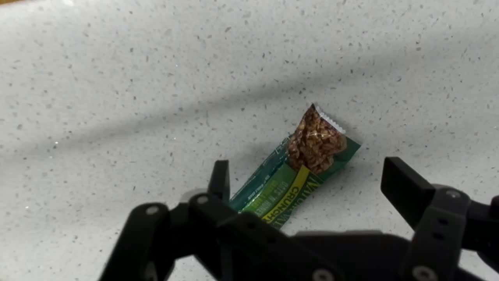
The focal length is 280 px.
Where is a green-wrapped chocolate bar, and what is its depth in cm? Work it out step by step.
Pixel: (314, 152)
Edges: (271, 153), (313, 190)
Size in pixels = √((313 − 271)² + (190 − 153)²) = 56 px
Real size ≈ 4.0 cm
Depth = focal length × real size / size in pixels = 280 × 4.0 / 56 = 20.0 cm
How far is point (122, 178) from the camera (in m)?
0.212
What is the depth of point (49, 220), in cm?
21.9
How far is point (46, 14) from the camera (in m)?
0.174
